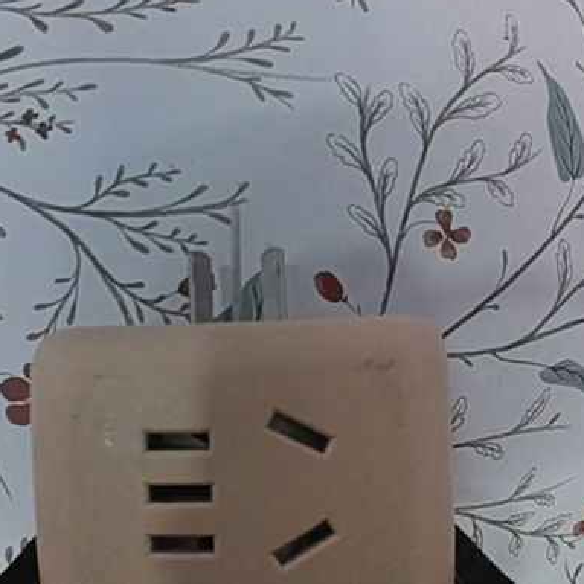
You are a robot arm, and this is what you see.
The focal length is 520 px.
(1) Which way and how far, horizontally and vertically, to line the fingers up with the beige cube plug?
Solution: Left by 0.2 centimeters and up by 4.0 centimeters
